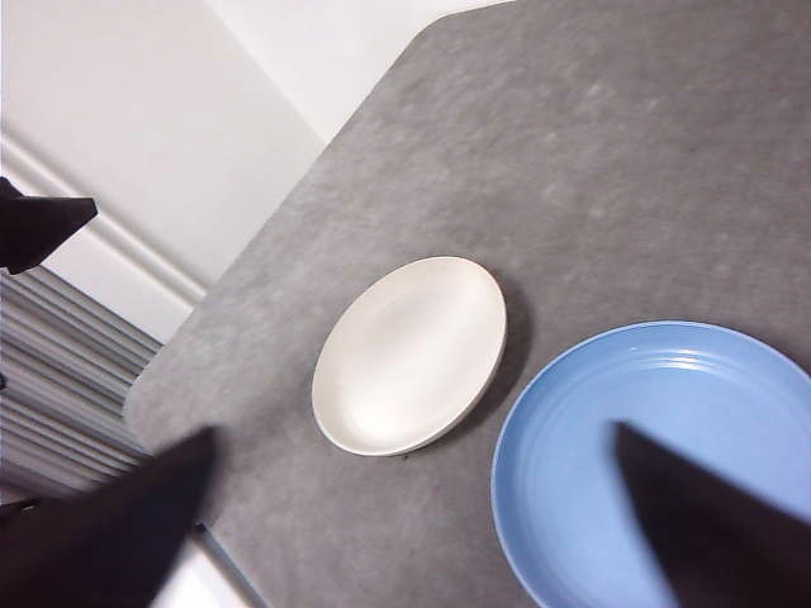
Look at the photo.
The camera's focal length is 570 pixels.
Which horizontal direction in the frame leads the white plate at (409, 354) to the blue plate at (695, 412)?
Right
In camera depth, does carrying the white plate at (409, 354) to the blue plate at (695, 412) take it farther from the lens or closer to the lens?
Closer
